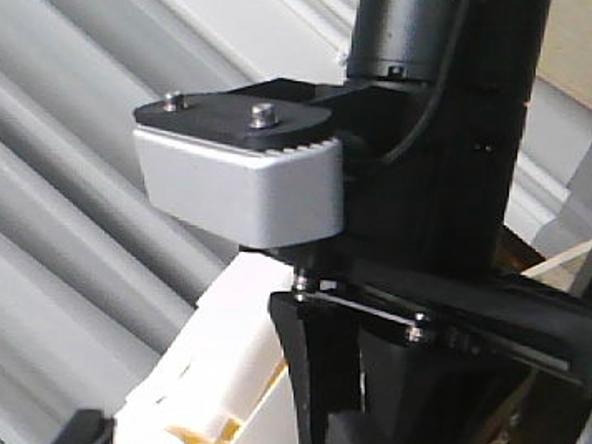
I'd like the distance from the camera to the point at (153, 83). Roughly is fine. ~1.14 m
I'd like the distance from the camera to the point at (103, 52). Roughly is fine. ~1.10 m
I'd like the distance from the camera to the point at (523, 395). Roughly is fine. ~0.25 m
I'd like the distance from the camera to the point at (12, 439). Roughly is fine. ~0.77 m
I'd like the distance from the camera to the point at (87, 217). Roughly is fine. ~0.94 m
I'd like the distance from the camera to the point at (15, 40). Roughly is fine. ~1.07 m
